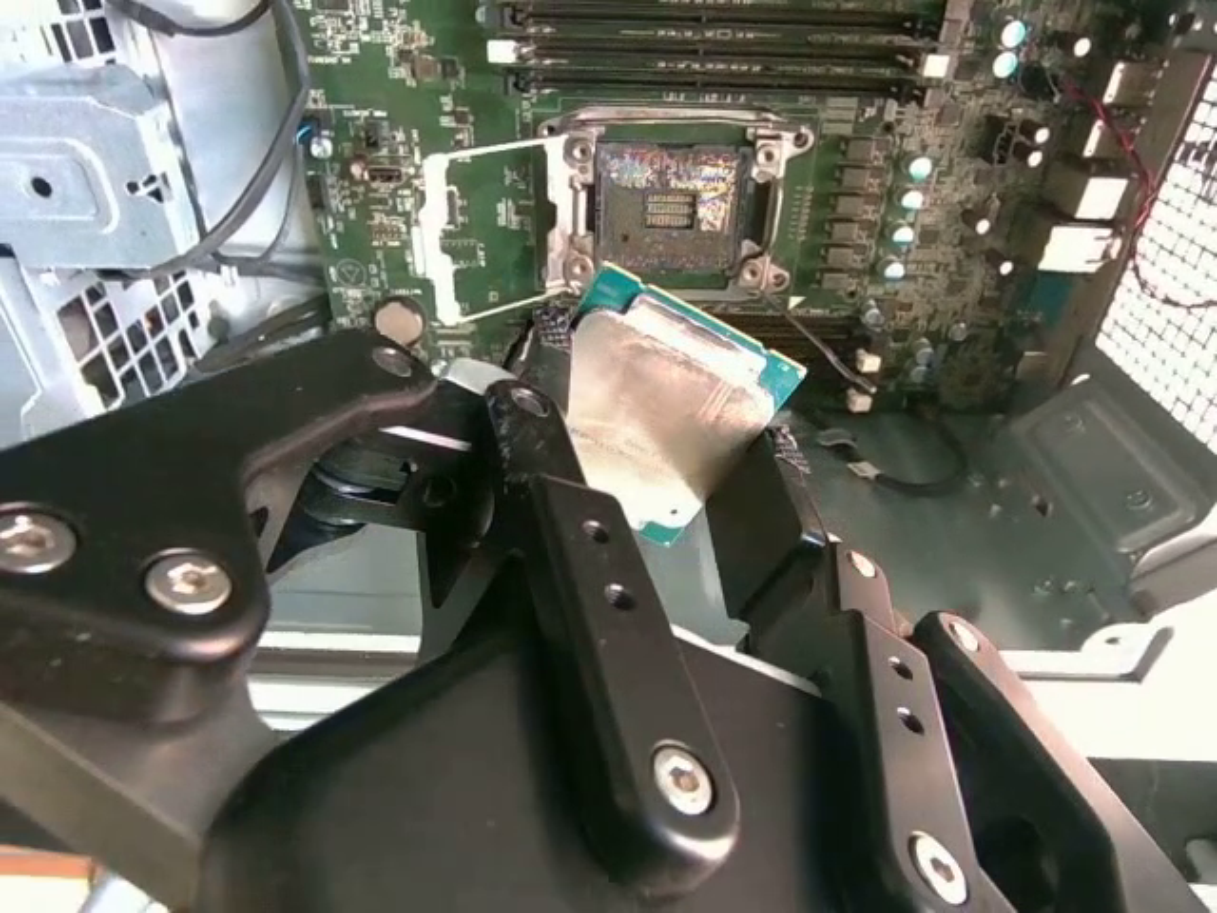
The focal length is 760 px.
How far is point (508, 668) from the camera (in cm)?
7.3
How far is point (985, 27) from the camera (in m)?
0.26
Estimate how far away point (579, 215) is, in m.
0.29
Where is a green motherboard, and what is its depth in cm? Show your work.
Location: (830, 166)
Edge pixels: (312, 204), (1041, 204)
Apparent span = 1041 - 312 = 729 px
Physical span ≈ 28.2 cm
Depth = focal length · physical span / apparent span = 760 · 28.2 / 729 = 29.4 cm
